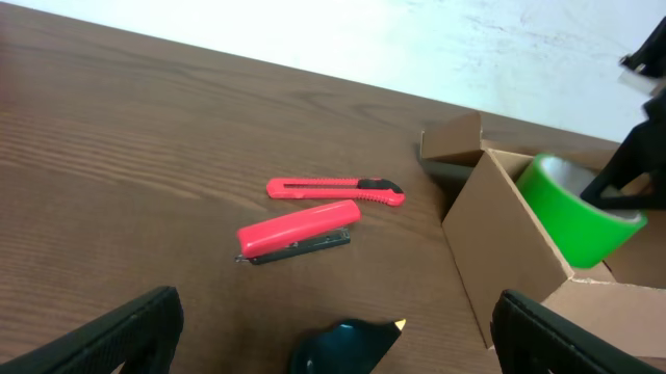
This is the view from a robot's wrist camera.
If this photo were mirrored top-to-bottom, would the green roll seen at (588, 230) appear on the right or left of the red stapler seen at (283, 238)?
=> Right
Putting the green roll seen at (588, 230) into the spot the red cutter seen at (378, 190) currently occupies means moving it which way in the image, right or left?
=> Left
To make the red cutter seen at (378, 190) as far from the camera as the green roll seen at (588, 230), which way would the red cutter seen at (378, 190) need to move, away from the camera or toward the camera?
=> Toward the camera
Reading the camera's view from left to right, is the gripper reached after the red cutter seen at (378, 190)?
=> No
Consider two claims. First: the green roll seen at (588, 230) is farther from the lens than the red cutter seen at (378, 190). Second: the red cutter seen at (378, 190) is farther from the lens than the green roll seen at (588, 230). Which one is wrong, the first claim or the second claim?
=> The first claim
